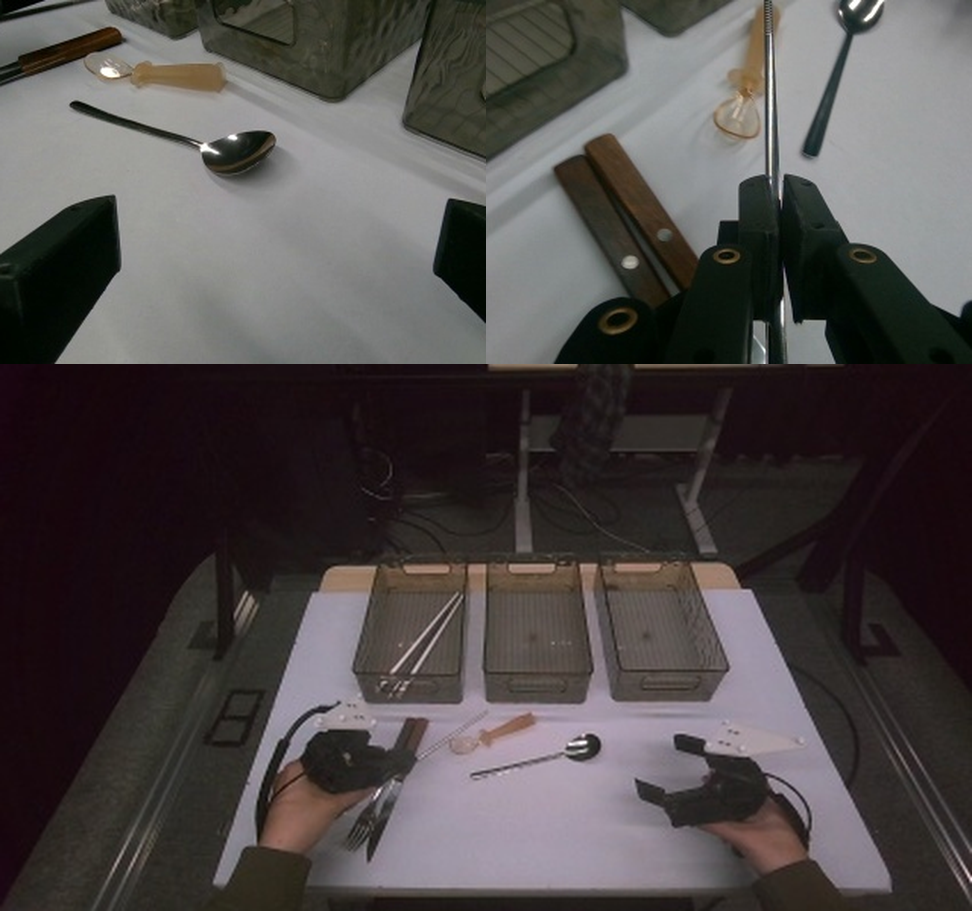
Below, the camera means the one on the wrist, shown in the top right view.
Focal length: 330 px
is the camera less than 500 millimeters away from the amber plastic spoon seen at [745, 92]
yes
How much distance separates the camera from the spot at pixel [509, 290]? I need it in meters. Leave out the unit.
0.137
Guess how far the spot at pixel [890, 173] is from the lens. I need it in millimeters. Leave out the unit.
194
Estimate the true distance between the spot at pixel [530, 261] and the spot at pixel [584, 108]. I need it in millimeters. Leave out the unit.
87
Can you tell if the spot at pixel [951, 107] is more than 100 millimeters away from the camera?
yes
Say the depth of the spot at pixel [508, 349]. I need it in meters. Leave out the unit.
0.127
